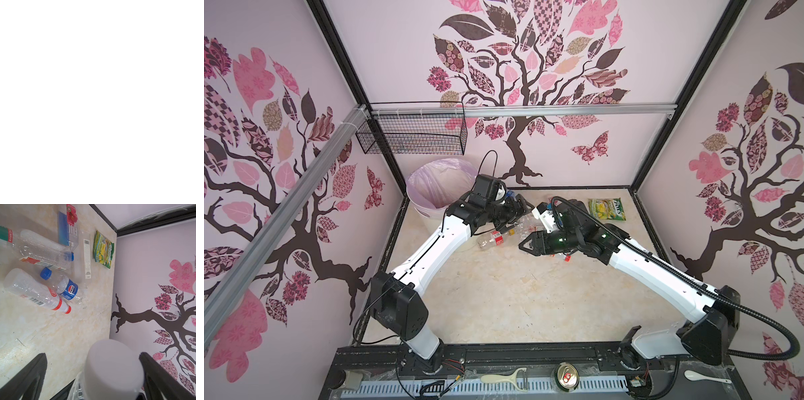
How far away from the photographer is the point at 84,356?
1.738 feet

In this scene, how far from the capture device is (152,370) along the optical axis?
0.079 meters

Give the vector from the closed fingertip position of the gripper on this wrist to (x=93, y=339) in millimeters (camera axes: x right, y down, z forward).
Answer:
(-19, 134, 484)

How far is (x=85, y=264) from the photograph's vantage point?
381mm

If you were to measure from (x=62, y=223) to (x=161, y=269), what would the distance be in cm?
53.8

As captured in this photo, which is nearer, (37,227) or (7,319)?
(7,319)

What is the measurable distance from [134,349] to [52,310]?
0.585 m

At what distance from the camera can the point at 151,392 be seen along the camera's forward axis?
0.083 m

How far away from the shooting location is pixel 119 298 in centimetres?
75.4

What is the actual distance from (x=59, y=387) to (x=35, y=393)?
433mm

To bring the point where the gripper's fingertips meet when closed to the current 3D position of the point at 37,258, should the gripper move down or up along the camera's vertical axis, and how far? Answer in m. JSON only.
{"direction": "up", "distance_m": 0.143}

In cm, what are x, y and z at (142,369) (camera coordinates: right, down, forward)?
(3.3, 4.8, 8.7)

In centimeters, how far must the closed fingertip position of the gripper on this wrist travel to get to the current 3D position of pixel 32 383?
4.6

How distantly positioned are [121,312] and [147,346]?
23.5 centimetres

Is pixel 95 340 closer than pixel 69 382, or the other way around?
pixel 69 382

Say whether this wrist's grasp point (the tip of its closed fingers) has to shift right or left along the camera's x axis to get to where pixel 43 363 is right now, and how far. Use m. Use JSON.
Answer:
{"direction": "left", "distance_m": 0.039}

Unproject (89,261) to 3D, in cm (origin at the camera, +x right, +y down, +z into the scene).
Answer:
(-3.3, -13.9, 39.5)

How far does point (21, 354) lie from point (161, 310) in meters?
0.650

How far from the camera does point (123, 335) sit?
2.477 feet

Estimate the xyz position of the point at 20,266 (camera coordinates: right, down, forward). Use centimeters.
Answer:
(-19.8, -8.5, 26.6)

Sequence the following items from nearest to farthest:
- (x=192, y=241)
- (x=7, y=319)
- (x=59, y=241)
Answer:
(x=7, y=319) < (x=59, y=241) < (x=192, y=241)

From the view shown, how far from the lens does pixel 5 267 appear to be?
0.241m

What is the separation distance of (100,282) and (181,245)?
43.5cm

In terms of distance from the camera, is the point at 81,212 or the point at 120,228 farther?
the point at 120,228

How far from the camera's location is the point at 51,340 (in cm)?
36.9

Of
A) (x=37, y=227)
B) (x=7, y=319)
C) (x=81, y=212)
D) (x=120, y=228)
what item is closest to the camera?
(x=7, y=319)

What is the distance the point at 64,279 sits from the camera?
325 millimetres
